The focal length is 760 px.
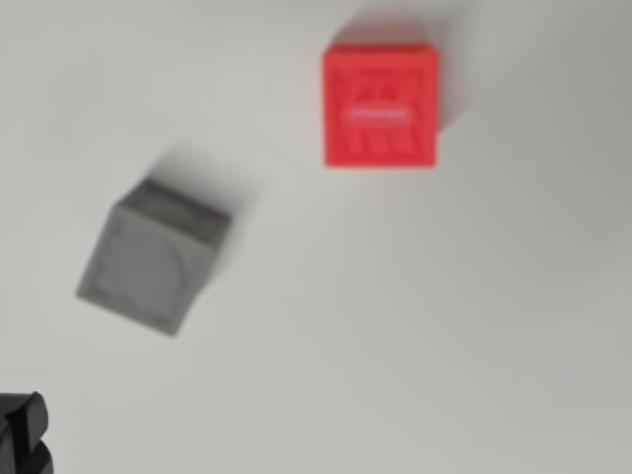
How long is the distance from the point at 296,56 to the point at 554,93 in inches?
5.41

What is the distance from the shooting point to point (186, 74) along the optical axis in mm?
405

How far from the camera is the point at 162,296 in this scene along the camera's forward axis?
1.282 ft

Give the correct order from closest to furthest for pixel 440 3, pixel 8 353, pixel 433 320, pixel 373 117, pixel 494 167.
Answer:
pixel 373 117 < pixel 440 3 < pixel 494 167 < pixel 433 320 < pixel 8 353

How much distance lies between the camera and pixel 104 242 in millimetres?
384

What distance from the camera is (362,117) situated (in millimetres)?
354

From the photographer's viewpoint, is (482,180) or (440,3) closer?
(440,3)

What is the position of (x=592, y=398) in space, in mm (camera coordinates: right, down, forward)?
(166, 97, 450)

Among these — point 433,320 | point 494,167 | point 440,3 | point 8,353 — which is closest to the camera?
point 440,3

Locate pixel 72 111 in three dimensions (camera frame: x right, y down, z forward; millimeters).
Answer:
(-130, -67, 417)

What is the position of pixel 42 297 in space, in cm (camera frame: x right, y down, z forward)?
(-15.7, 3.5, 45.5)

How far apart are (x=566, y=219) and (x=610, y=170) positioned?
35 millimetres

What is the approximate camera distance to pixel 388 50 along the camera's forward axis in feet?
1.195

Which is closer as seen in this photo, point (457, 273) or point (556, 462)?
point (457, 273)

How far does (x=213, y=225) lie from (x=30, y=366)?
154 mm

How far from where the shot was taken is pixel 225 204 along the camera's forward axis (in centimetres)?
42.7

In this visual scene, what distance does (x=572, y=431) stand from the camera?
0.459 m

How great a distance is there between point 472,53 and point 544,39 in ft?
0.123

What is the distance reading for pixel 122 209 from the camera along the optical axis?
1.240 feet

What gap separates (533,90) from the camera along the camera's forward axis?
393 millimetres

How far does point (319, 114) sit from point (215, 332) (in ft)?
0.472

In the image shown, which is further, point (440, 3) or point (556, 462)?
point (556, 462)

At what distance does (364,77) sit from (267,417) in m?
0.227
